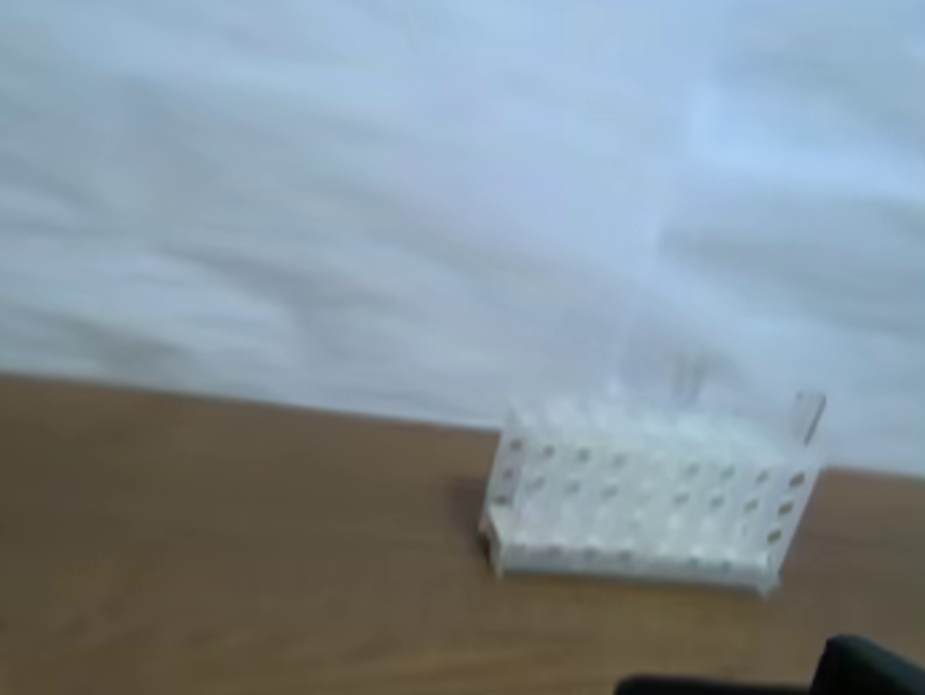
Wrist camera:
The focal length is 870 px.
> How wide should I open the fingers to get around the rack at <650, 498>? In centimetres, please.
Roughly 10.0cm.
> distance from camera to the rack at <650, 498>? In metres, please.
Roughly 0.492m.
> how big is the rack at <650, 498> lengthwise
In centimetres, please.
Roughly 18.8cm.
